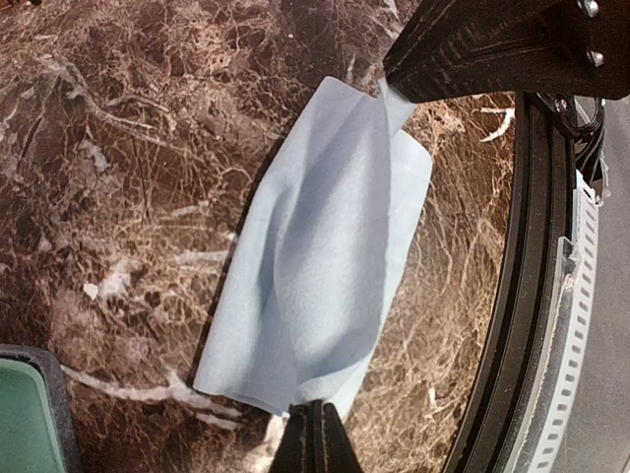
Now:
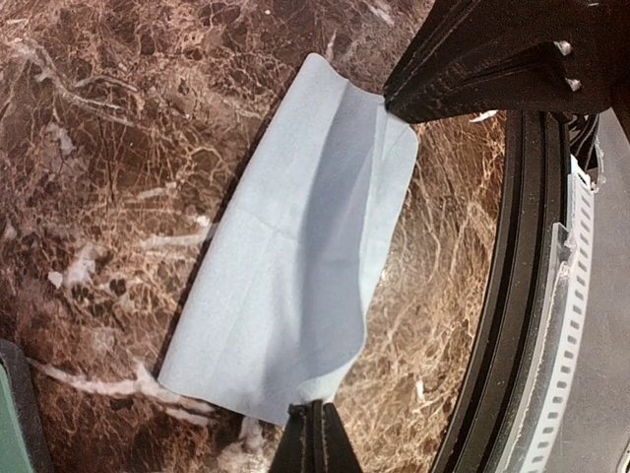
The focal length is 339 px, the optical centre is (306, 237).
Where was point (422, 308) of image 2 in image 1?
[435, 320]
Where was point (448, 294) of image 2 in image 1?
[459, 306]
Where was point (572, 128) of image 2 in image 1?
[578, 141]
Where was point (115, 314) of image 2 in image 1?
[150, 325]
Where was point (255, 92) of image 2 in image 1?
[281, 115]
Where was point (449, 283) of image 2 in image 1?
[460, 296]
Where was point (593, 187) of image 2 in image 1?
[597, 201]
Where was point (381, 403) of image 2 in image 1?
[396, 408]
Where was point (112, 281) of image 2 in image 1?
[147, 293]
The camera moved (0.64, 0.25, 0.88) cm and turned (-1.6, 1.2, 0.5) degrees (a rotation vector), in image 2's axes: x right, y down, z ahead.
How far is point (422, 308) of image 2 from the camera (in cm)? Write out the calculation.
In image 1: (435, 320)
Lens distortion: too large to triangulate
Depth ~ 13.7 cm
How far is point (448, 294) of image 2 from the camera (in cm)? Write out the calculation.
In image 1: (459, 306)
Lens distortion: too large to triangulate
Depth ~ 14.3 cm
